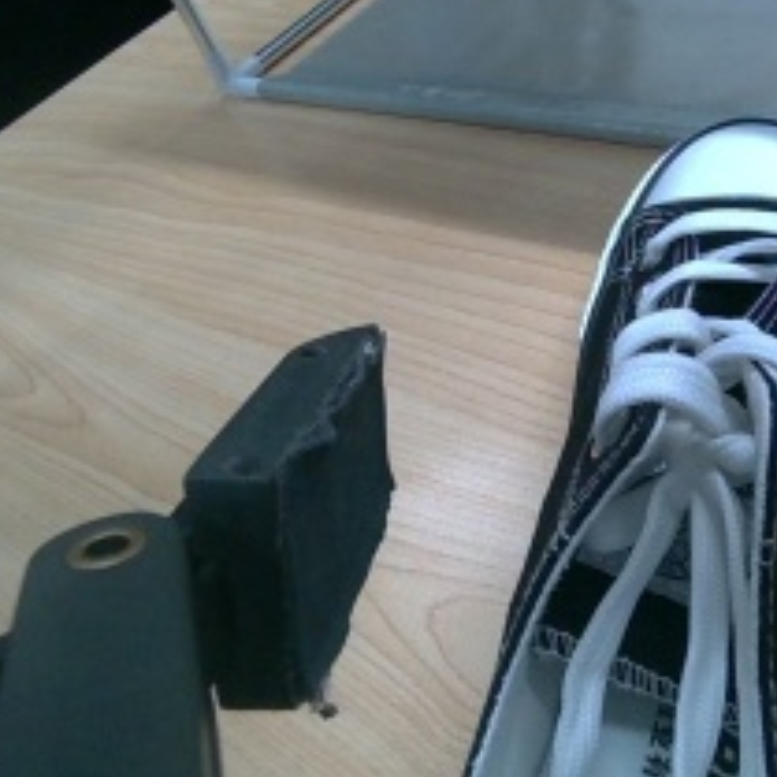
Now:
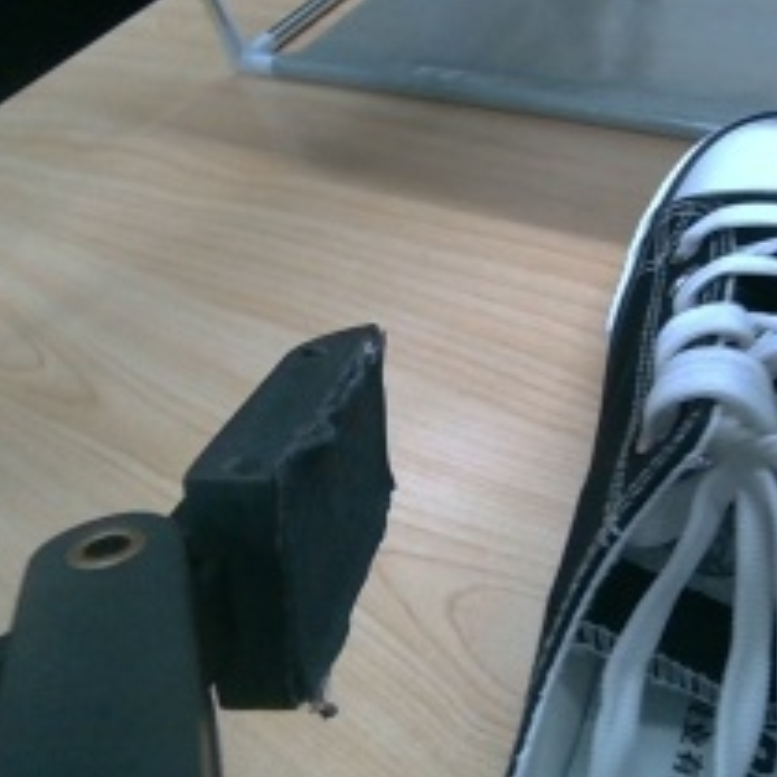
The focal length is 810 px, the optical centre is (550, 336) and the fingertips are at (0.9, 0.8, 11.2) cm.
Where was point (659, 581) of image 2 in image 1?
[618, 585]
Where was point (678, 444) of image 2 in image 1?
[624, 448]
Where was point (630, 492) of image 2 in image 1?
[579, 497]
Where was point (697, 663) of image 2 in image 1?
[660, 666]
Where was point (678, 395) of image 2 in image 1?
[627, 400]
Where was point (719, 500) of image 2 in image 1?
[675, 503]
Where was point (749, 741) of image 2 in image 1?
[708, 741]
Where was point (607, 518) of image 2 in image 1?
[560, 523]
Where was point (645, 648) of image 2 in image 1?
[605, 652]
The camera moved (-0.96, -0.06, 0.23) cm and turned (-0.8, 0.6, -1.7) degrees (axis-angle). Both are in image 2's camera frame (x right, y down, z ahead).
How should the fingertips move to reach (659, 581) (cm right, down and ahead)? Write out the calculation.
In image 1: (618, 585)
Lens distortion: small
Corrected for the turn = (618, 585) rotated by (0.8, -0.6, 1.7) degrees = (602, 574)
Parallax in x = 602 − 659 = -57 px
Pixels from centre = 602 − 550 = 52 px
Depth = (focal length × move right − pixels from centre × move ahead) / parallax = (810 × (-0.96) − 52 × 0.23) / (-57) = (-777.6 − 11.96) / (-57) = -789.56 / (-57) = 13.9 cm
Right of the camera = (x − centre x) × depth / focal length = (659 − 550) × 13.9 / 810 = 1.9 cm
Down from the camera = (y − centre y) × depth / focal length = (581 − 336) × 13.9 / 810 = 4.2 cm
From the fingertips = (right, down, depth) − fingertips = (1.9, 4.2, 13.9) − (0.9, 0.8, 11.2) = (1.0, 3.4, 2.7) cm
Between the fingers? no
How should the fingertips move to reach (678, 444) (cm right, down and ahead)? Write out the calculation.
In image 1: (624, 448)
Lens distortion: small
Corrected for the turn = (624, 448) rotated by (0.8, -0.6, 1.7) degrees = (612, 438)
Parallax in x = 612 − 678 = -66 px
Pixels from centre = 612 − 550 = 62 px
Depth = (focal length × move right − pixels from centre × move ahead) / parallax = (810 × (-0.96) − 62 × 0.23) / (-66) = (-777.6 − 14.26) / (-66) = -791.86 / (-66) = 12.0 cm
Right of the camera = (x − centre x) × depth / focal length = (678 − 550) × 12.0 / 810 = 1.9 cm
Down from the camera = (y − centre y) × depth / focal length = (444 − 336) × 12.0 / 810 = 1.6 cm
From the fingertips = (right, down, depth) − fingertips = (1.9, 1.6, 12.0) − (0.9, 0.8, 11.2) = (1.0, 0.8, 0.8) cm
Between the fingers? yes
